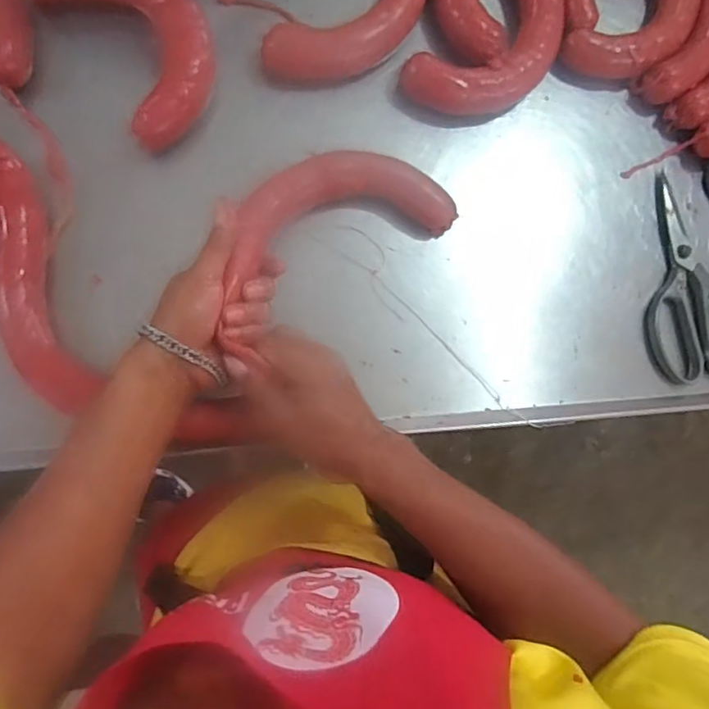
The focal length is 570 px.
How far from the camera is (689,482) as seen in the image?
53.88 inches

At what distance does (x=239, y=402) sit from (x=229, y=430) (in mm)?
24

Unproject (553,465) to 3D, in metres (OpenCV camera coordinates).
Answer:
(0.463, 0.256, 1.320)

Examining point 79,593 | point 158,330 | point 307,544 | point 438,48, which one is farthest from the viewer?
point 438,48

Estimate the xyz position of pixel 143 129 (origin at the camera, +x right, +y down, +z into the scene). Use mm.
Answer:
(-173, -185, 460)

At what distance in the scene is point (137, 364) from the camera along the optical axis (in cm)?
39.3

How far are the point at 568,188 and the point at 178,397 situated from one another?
405 mm

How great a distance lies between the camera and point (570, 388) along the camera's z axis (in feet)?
1.711

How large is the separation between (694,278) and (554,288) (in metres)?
0.135

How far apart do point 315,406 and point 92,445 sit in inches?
5.92

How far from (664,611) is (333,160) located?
1372 mm

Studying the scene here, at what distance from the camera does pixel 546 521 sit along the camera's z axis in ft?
4.333

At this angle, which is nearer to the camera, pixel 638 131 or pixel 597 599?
pixel 597 599

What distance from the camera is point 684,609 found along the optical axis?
1.335 metres

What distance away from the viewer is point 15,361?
1.437 ft

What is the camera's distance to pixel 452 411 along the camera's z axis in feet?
1.638

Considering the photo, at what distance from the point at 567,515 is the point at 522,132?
1.040 meters

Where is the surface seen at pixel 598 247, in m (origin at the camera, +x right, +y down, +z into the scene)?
(0.235, -0.104, 0.540)

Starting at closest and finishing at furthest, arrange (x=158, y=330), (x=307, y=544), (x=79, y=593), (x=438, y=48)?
1. (x=79, y=593)
2. (x=158, y=330)
3. (x=307, y=544)
4. (x=438, y=48)

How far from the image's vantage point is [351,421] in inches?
16.31

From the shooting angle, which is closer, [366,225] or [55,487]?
[55,487]

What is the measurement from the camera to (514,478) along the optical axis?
51.96 inches

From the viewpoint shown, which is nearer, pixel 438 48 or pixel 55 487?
pixel 55 487
